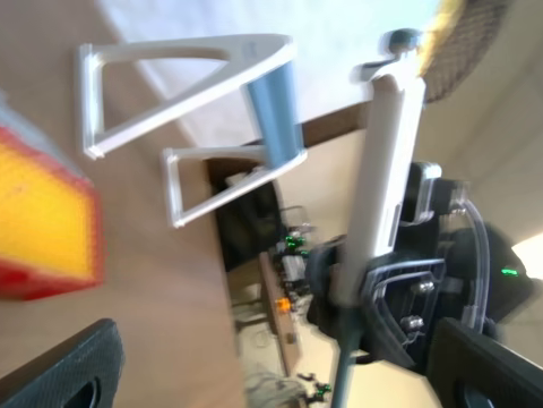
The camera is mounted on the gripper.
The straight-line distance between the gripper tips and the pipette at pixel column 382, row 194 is 15.8 centimetres.
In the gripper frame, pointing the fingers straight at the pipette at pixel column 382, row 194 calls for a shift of 6.4 centimetres right and 2.2 centimetres down.
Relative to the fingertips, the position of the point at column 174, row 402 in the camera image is lower.
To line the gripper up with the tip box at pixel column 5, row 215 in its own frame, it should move 16.6 centimetres left and 3.0 centimetres down.
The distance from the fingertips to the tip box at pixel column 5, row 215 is 20.3 centimetres.
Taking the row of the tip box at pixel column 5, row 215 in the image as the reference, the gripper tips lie below it.
